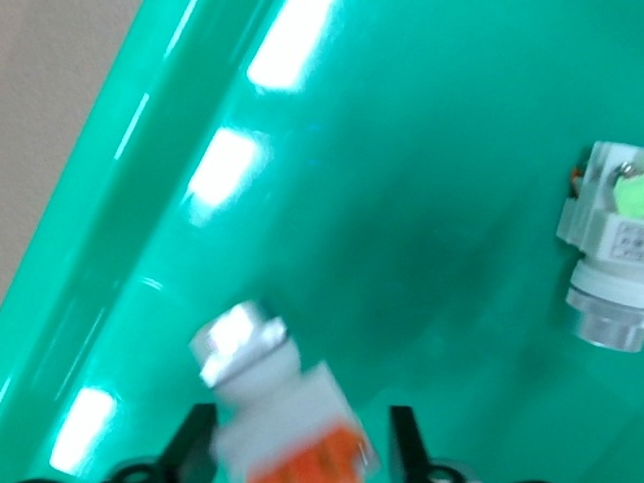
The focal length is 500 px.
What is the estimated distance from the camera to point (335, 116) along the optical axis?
0.163 metres

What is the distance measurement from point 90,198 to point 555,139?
14.6 centimetres

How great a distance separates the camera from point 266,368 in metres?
0.147

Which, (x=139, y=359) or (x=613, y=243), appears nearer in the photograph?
(x=613, y=243)

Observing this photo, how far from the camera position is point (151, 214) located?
0.166 metres

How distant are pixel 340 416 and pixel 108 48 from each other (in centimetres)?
13.3

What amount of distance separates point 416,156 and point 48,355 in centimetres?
13.7

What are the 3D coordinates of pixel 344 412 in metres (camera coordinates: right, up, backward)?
(0.006, -0.048, -0.142)

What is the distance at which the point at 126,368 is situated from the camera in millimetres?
186

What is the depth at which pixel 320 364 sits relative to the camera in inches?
7.32

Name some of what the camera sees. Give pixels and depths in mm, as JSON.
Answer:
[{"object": "green tray", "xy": [460, 120], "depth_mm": 163}]

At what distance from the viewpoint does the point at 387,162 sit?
0.548ft

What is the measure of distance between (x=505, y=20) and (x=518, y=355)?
11.7 centimetres

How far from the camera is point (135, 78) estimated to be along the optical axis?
134 millimetres

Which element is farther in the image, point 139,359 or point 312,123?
point 139,359

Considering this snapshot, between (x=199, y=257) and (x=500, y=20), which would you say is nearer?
(x=500, y=20)

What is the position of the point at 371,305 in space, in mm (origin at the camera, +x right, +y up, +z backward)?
(18, -23, -180)

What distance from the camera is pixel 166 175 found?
162mm
